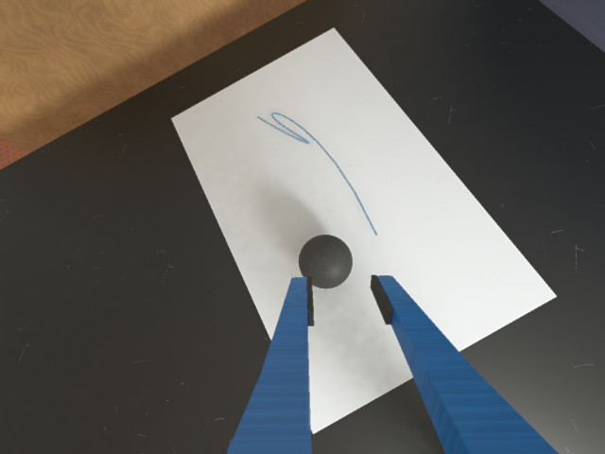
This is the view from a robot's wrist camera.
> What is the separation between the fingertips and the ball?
About 6.5 inches straight-line.
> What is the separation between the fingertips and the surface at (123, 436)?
About 16.1 inches straight-line.
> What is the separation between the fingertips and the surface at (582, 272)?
About 14.5 inches straight-line.
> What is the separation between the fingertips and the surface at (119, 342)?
About 15.5 inches straight-line.
